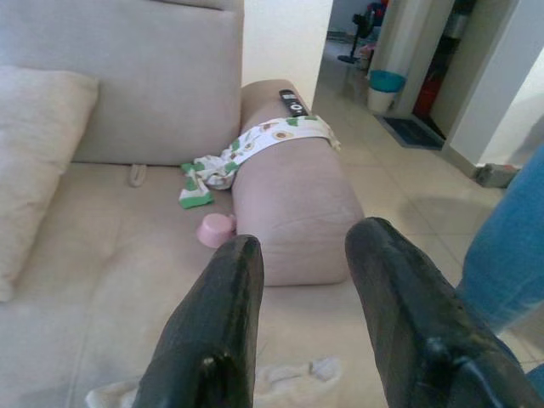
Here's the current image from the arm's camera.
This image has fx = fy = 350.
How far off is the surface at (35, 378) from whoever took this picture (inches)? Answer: 19.1 inches.
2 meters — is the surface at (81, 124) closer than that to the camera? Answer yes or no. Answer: Yes.
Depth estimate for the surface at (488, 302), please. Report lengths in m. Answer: 0.773 meters.
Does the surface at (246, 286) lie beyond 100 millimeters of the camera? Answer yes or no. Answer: No.
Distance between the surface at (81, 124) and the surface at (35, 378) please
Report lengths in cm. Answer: 50.6 centimeters.
